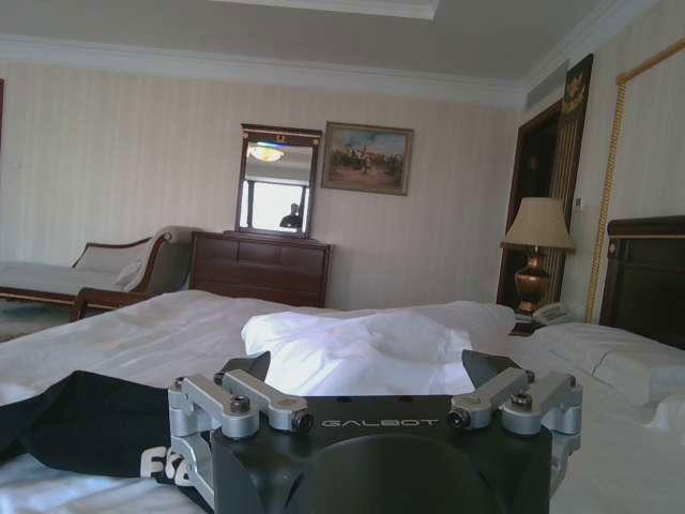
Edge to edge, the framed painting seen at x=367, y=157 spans 772 mm.
